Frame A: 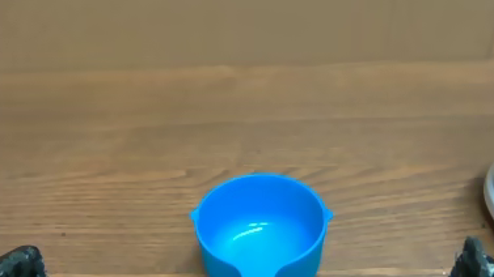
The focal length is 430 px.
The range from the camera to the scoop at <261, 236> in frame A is 0.319 meters.
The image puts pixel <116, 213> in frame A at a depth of 0.362 meters.
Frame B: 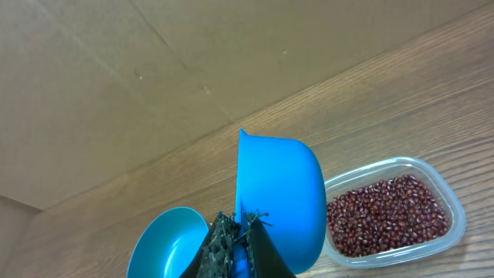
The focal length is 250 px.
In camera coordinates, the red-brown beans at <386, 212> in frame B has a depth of 0.313 meters.
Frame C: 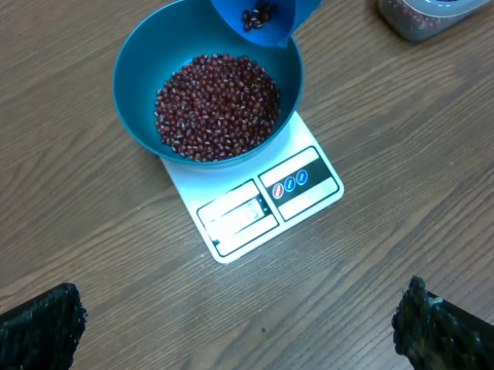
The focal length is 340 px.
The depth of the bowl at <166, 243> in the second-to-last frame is 0.453 meters.
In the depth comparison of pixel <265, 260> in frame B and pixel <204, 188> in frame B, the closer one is pixel <265, 260> in frame B.
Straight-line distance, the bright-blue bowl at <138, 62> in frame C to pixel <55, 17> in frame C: 0.222 meters.
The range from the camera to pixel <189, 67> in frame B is 0.524 meters.
